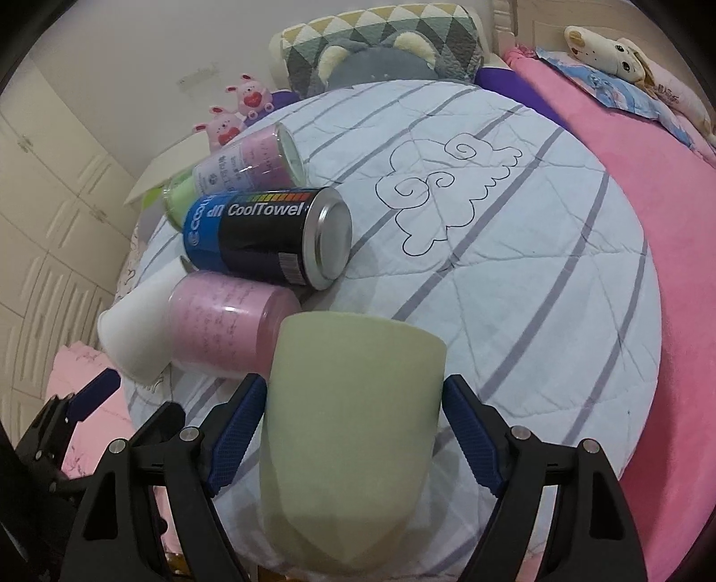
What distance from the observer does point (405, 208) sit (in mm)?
191

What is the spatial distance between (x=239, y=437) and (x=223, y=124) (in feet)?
2.27

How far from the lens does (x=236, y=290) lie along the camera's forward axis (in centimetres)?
13.9

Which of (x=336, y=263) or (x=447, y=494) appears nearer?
(x=447, y=494)

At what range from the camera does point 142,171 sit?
126.4 centimetres

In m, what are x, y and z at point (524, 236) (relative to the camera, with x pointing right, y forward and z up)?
(0.116, 0.157, 0.048)

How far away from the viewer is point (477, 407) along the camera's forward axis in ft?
0.28

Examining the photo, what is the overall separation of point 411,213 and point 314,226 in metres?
0.08

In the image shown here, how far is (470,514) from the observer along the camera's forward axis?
0.344 ft

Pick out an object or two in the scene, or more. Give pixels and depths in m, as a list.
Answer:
- green cup (348, 430): 0.087 m

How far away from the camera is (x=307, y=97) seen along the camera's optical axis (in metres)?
0.74

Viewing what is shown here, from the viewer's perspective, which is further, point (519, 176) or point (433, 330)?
point (519, 176)

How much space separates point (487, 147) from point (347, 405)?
0.24 metres

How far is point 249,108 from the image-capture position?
63.2cm

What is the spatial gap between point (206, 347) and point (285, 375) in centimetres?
6.4

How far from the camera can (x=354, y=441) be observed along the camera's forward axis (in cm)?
8.6

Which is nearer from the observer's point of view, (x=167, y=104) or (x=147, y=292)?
(x=147, y=292)

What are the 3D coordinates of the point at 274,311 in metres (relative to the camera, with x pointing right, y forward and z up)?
(-0.040, 0.137, -0.002)
